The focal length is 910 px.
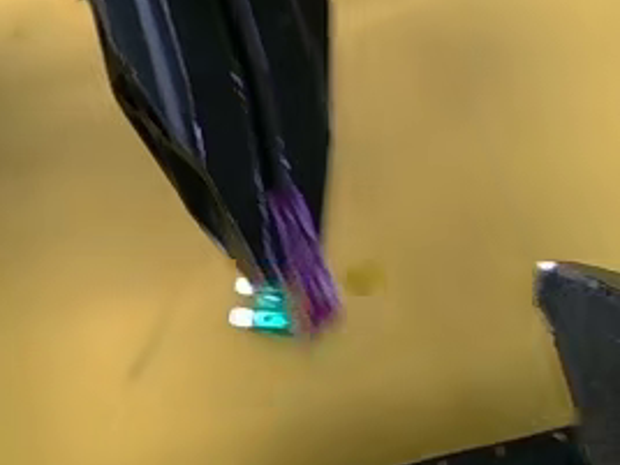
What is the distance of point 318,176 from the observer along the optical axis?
128 millimetres

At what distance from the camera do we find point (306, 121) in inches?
5.14

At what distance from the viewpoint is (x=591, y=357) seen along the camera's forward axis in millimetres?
100

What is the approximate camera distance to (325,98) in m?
0.134

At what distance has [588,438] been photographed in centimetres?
10.1

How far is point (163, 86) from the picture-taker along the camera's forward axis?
0.129m

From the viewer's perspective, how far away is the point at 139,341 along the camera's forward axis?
252mm

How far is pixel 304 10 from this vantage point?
0.463ft

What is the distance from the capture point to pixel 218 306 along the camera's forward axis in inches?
10.04
